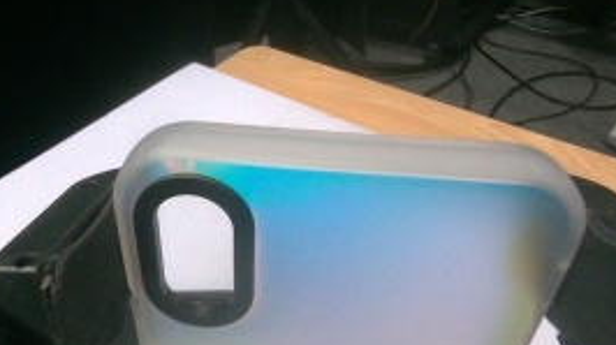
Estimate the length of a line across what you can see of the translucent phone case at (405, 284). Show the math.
Physical size ≈ 6.6 cm
Edges: (128, 284), (559, 284)
Size in the image = 559 - 128 = 431 px
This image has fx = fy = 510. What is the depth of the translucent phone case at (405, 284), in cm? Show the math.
Depth = focal length × physical size / size in the image = 510 × 6.6 / 431 = 7.8 cm
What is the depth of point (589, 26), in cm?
156.1
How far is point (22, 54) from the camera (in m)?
1.012
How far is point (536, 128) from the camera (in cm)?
138.4
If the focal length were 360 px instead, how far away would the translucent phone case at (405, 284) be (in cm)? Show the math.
Depth = focal length × physical size / size in the image = 360 × 6.6 / 431 = 5.5 cm
